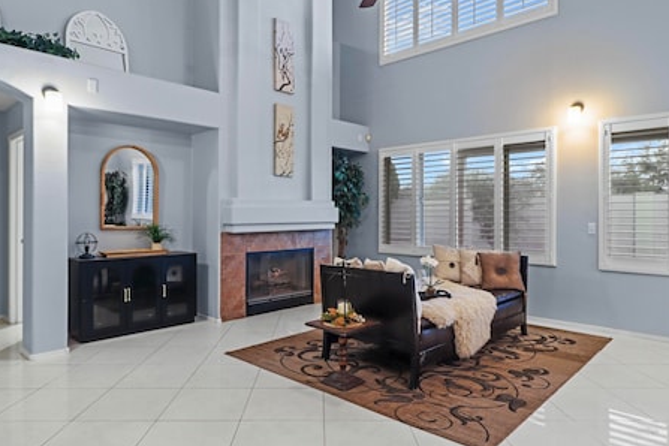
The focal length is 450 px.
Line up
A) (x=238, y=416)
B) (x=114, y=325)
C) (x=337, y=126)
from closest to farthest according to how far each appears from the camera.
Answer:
1. (x=238, y=416)
2. (x=114, y=325)
3. (x=337, y=126)

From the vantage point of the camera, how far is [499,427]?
2.82m

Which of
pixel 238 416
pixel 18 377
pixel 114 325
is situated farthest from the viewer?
pixel 114 325

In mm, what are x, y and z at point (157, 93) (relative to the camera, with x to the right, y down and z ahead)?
(-1904, -1390, 4870)

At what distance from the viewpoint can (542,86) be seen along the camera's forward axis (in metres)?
5.62

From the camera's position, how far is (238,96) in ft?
18.2

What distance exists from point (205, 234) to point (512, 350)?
3715 millimetres

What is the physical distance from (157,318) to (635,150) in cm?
557

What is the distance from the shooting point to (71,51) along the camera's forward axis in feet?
14.3

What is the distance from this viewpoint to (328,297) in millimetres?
4286

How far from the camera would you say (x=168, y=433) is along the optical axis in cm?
271

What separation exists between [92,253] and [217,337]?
5.44 ft

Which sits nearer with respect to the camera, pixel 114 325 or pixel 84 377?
pixel 84 377

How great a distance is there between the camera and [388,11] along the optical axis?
7.22m

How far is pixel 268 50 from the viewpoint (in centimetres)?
588

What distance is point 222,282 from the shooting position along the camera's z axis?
5.52m

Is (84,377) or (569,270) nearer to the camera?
(84,377)

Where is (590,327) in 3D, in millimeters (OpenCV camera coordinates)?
(2932, 1197, 5245)

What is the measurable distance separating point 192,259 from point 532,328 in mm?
4097

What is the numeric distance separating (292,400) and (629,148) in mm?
4437

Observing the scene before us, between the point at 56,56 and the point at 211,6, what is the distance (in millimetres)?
2056

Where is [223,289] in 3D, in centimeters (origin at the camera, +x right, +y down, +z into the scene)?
(-136, 82, 554)

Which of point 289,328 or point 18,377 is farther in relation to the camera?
point 289,328
